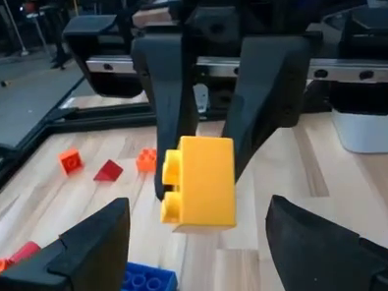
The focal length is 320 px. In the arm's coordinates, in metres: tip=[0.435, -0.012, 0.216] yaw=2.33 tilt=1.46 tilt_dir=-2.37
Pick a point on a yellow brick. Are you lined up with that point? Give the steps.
Yellow brick: pixel (200, 181)
Going straight down, the gripper lands at: (196, 213)
Gap right in the picture ~ 0.003 m
Gap up in the picture ~ 0.005 m
Picture right, in the arm's axes = (cos(yaw), sin(yaw)) = (cos(2.33), sin(2.33)) = (-0.688, 0.725)
Picture up, in the arm's axes = (-sin(yaw), cos(yaw)) = (-0.725, -0.688)
Move = gap right * picture right + gap up * picture up = 0.003 * (-0.688, 0.725) + 0.005 * (-0.725, -0.688) = (-0.006, -0.001) m
Target = tip + move = (0.435, -0.012) + (-0.006, -0.001) = (0.429, -0.013) m
Distance to move = sqrt((-0.006)**2 + (-0.001)**2) = 0.006 m
Lined up (within 0.02 m)? 0.006 < 0.02, so yes
